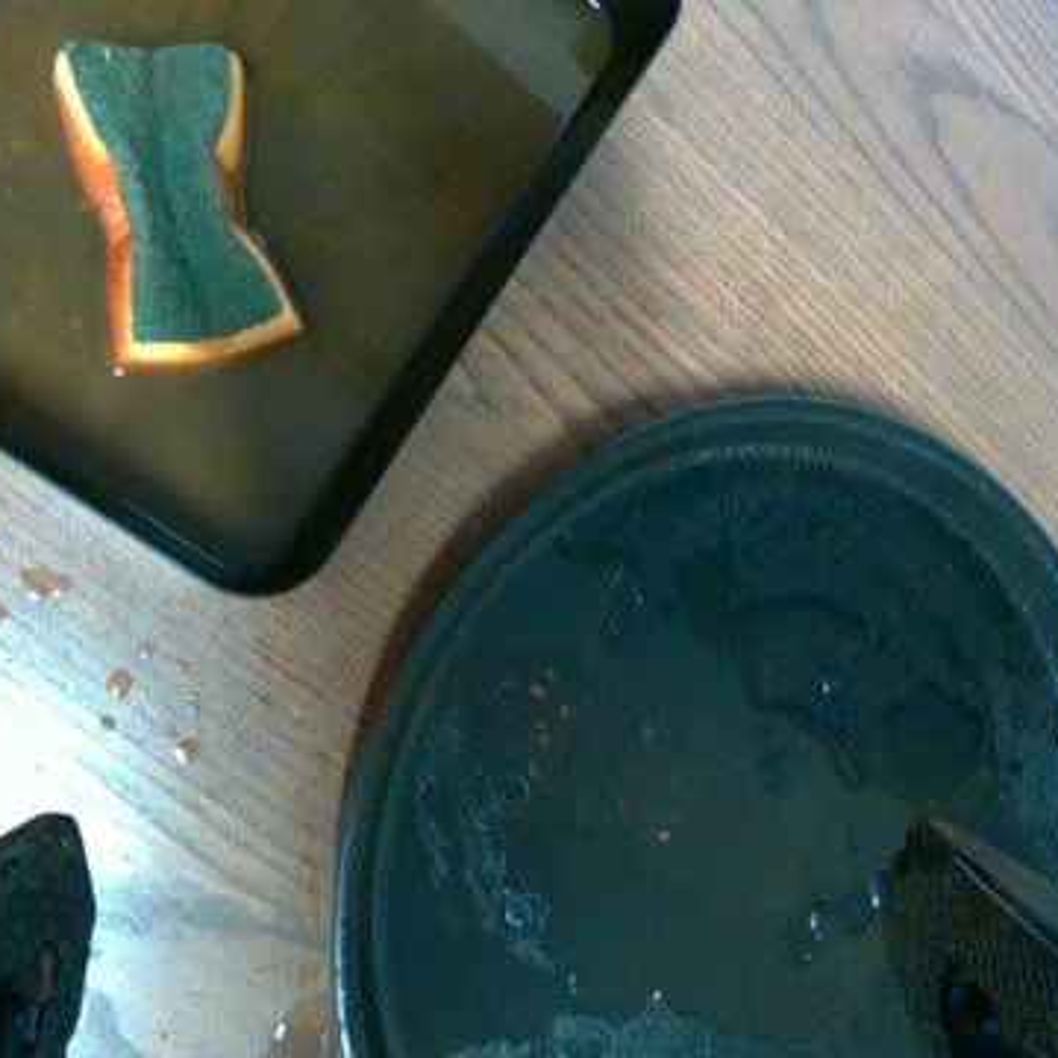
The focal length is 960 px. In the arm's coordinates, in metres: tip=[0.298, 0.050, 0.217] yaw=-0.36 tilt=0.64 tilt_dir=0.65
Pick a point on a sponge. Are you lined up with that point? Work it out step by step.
Sponge: at (151, 104)
Where the gripper would land if it went straight down: (221, 686)
Offset right in the picture ≈ -0.030 m
Offset up in the picture ≈ 0.170 m
Picture right, in the arm's axes = (cos(yaw), sin(yaw)) = (cos(-0.36), sin(-0.36)) = (0.936, -0.352)
Picture up, in the arm's axes = (-sin(yaw), cos(yaw)) = (0.352, 0.936)
Move = offset right × picture right + offset up × picture up = -0.030 × (0.936, -0.352) + 0.170 × (0.352, 0.936) = (0.032, 0.170) m
Target = tip + move = (0.298, 0.050) + (0.032, 0.170) = (0.330, 0.220) m
Length of the move = √(0.032² + 0.170²) = 0.173 m
Lined up (within 0.02 m)? 0.173 ≥ 0.02, so no
